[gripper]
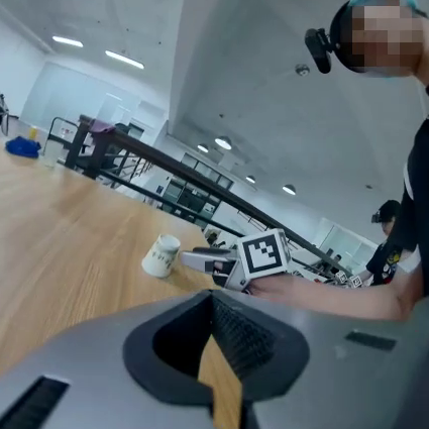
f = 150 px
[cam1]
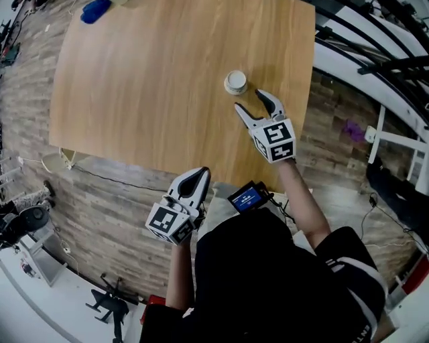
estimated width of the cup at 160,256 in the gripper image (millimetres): 59
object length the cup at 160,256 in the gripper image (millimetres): 111
